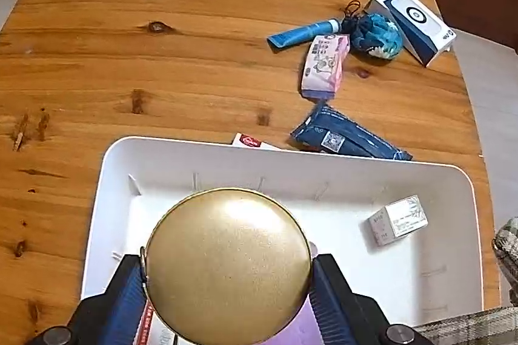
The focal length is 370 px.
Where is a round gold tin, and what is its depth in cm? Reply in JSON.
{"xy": [228, 249], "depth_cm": 11.3}
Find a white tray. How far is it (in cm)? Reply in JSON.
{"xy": [453, 249], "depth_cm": 27.2}
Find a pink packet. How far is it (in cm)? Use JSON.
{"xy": [323, 67], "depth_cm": 37.6}
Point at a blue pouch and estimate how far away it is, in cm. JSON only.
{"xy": [375, 36], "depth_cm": 39.0}
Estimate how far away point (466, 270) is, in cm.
25.3
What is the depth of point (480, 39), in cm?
130.8
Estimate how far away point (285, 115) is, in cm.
37.6
